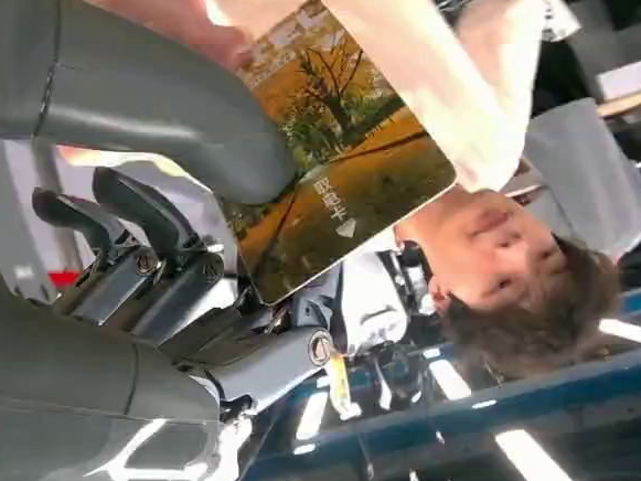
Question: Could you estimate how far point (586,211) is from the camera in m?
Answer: 1.98

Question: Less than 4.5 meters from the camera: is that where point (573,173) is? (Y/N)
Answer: Y

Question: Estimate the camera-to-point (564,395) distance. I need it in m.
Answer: 3.93

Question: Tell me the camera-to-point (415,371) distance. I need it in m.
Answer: 2.03

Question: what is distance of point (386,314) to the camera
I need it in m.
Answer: 1.96

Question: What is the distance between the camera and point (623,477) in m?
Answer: 2.90

